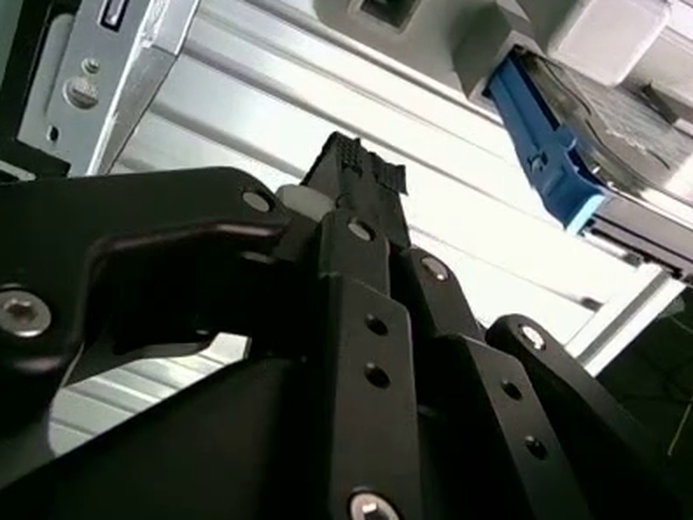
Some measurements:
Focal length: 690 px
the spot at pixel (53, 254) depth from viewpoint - 8.0 centimetres.
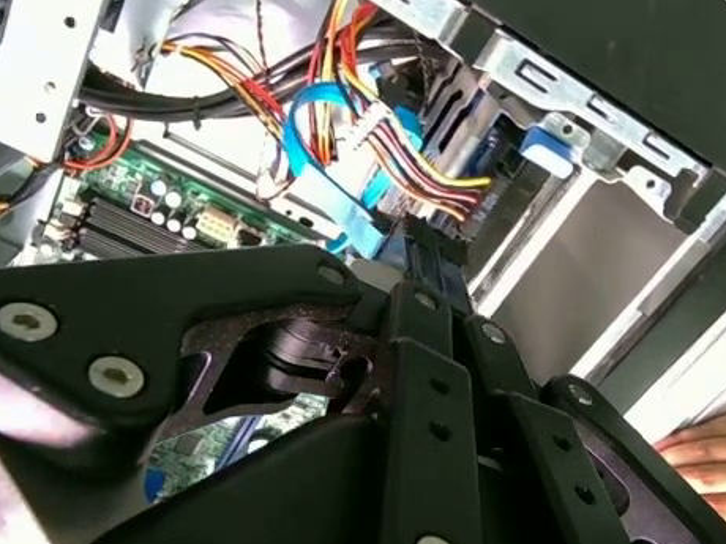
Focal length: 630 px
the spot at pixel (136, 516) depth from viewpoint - 6.3 centimetres.
